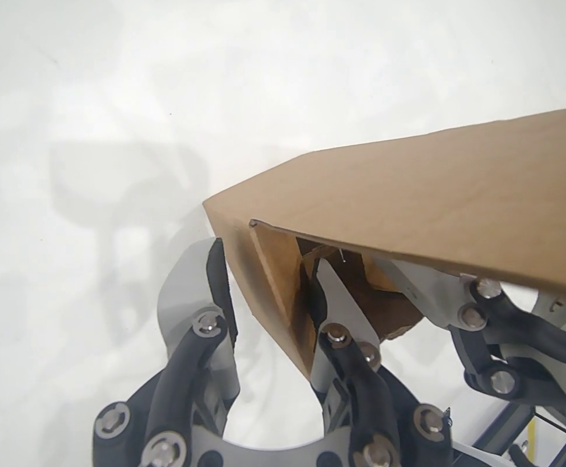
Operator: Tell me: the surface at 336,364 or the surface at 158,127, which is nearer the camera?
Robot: The surface at 336,364.
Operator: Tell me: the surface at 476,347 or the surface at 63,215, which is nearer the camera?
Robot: The surface at 476,347.
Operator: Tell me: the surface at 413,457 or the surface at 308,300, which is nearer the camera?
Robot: The surface at 413,457.
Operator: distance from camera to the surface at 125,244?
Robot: About 0.139 m.
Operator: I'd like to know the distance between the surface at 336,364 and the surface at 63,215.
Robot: About 0.136 m.
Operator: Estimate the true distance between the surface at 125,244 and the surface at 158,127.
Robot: About 0.060 m.
